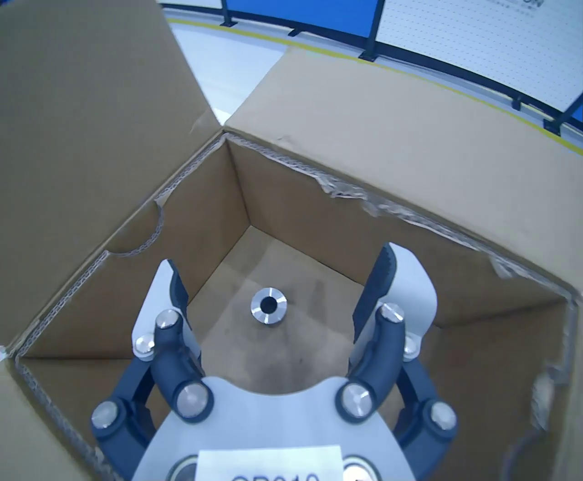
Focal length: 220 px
In the actual world, point (x=311, y=10) is how far from point (x=442, y=68), in m?
=> 1.18 m
Could you check if point (x=442, y=68) is closer to the camera than 0.8 m? (Y/N)
=> N
From this vantage point, how far off is point (x=105, y=384), in m?
=> 0.17 m
How far do you reckon point (x=325, y=277) is from point (x=248, y=10), in m?
=> 2.85 m
Point (x=325, y=277) vs point (x=311, y=10), which is nearer the lens?
=> point (x=325, y=277)
